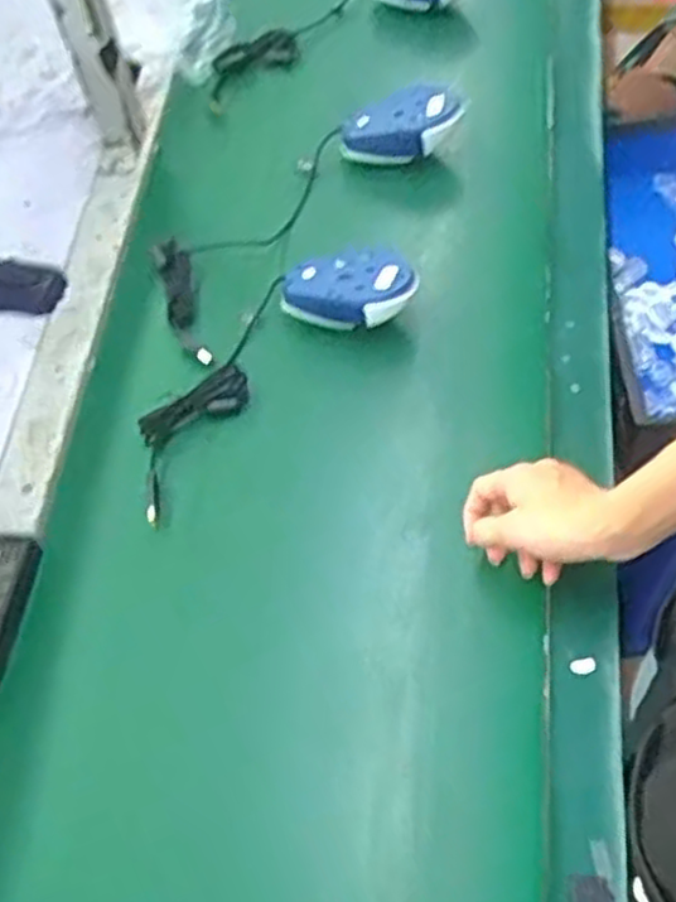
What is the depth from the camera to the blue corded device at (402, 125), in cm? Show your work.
Edges: (343, 158), (461, 98)
Real span parallel to the image plane ≈ 13.0 cm
Span in pixels = √((461 − 343)² + (158 − 98)²) = 132 px
Focal length ≈ 890 px
Distance from the camera = focal length × real span ÷ span in pixels = 890 × 13.0 ÷ 132 = 87.7 cm
